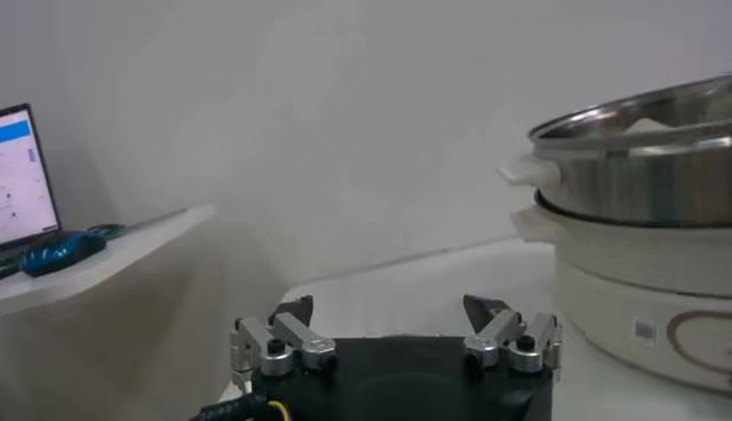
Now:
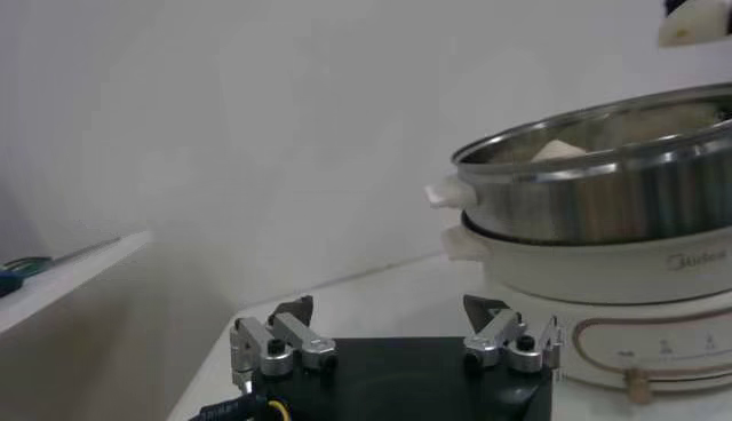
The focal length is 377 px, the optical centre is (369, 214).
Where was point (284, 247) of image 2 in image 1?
[339, 226]
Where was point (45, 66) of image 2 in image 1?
[125, 45]
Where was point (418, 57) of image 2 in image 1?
[487, 32]
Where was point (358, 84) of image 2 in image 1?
[423, 60]
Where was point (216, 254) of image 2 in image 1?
[274, 230]
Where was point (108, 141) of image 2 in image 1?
[178, 116]
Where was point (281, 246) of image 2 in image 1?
[337, 225]
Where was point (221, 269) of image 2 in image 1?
[278, 245]
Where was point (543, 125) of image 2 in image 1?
[634, 102]
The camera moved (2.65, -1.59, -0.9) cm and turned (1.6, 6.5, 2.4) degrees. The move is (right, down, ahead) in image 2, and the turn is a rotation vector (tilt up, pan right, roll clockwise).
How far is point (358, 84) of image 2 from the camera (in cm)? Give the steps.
Match in image 1: (423, 60)
Lens distortion: small
With the camera's turn undone = (423, 60) rotated by (-1.6, -6.5, -2.4) degrees = (373, 72)
Shift in x = 373 - 358 = 15 px
Pixels from centre = 373 - 369 = 4 px
Depth = (focal length · move right - pixels from centre · move ahead) / shift = (377 · 2.65 - 4 · (-0.9)) / 15 = (999.05 - (-3.6)) / 15 = 1002.65 / 15 = 66.8 cm
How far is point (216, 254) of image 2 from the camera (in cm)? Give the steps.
Match in image 1: (274, 230)
Lens distortion: small
With the camera's turn undone = (274, 230) rotated by (-1.6, -6.5, -2.4) degrees = (228, 246)
Shift in x = 228 - 216 = 12 px
Pixels from centre = 228 - 369 = -141 px
Depth = (focal length · move right - pixels from centre · move ahead) / shift = (377 · 2.65 - (-141) · (-0.9)) / 12 = (999.05 - 126.9) / 12 = 872.15 / 12 = 72.7 cm
